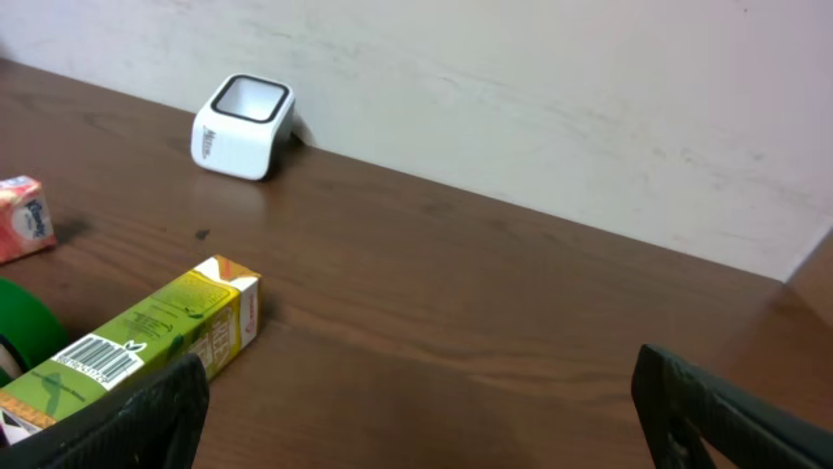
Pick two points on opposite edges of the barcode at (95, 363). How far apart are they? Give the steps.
Physical size: about 1.8 cm
Endpoints: (89, 375), (108, 341)
Size in pixels = sqrt((108 - 89)^2 + (375 - 341)^2) = 39 px
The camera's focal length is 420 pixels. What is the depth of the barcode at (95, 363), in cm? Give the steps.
Depth = focal length * physical size / size in pixels = 420 * 1.8 / 39 = 19.4 cm
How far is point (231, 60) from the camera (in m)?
0.574
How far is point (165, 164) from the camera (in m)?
0.473
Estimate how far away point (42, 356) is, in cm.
20.8
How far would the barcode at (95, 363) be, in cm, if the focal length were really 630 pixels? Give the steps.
Depth = focal length * physical size / size in pixels = 630 * 1.8 / 39 = 29.1 cm
